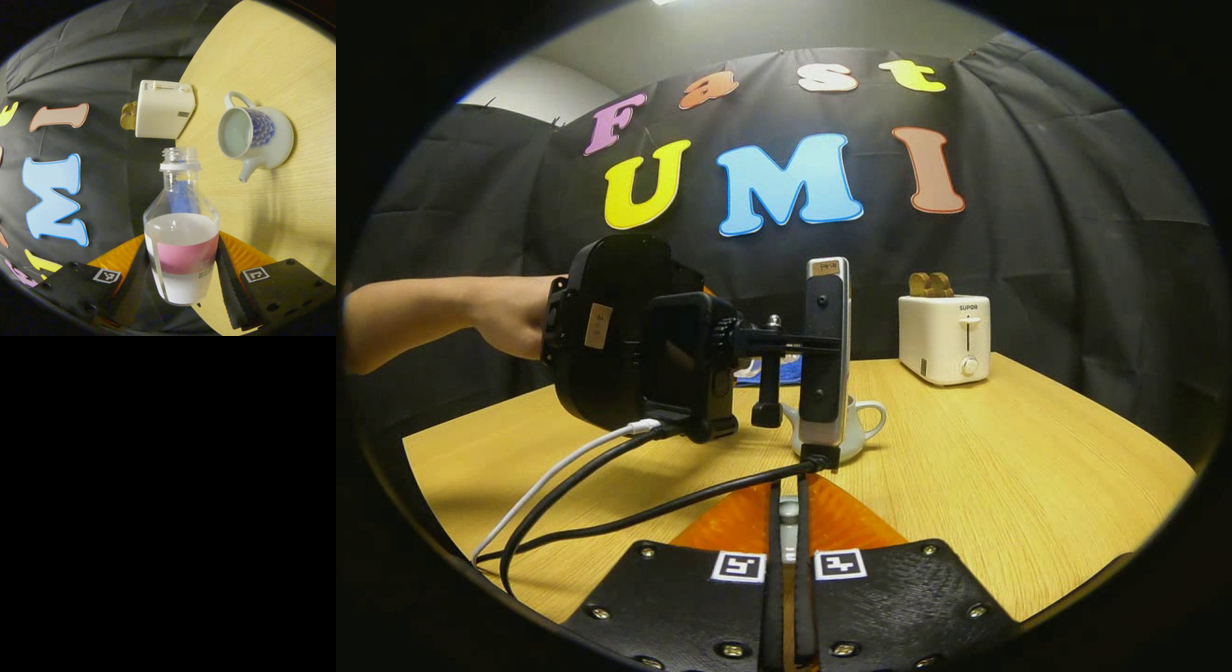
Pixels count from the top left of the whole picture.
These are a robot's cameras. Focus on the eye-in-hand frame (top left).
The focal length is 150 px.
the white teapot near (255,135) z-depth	0.12 m
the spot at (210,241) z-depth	0.09 m
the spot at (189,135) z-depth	0.48 m
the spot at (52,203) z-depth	0.42 m
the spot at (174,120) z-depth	0.44 m
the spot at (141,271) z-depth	0.08 m
